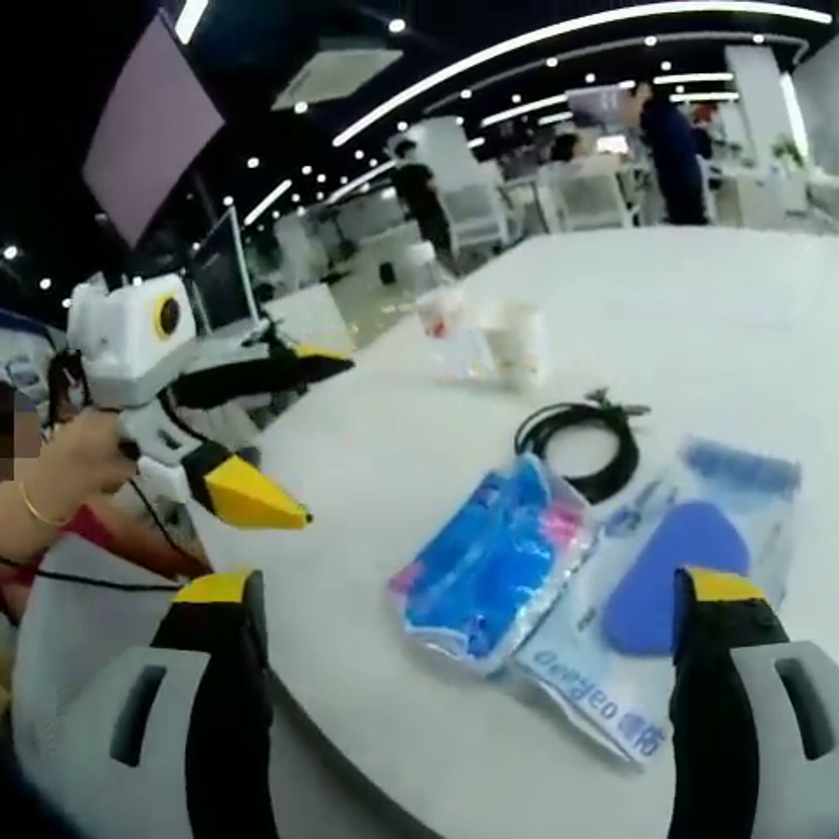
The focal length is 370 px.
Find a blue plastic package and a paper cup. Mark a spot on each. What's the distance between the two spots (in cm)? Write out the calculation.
Blue plastic package: pixel (495, 568), depth: about 21.5 cm
Paper cup: pixel (514, 327), depth: about 36.7 cm
Difference across the image: about 18.6 cm
Depth difference = 36.7 - 21.5 = 15.2 cm
Distance = sqrt(difference across the image^2 + depth difference^2) = sqrt(18.6^2 + 15.2^2) = 24.0 cm
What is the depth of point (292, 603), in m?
0.262
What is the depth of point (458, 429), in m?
0.392
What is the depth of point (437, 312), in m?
0.423
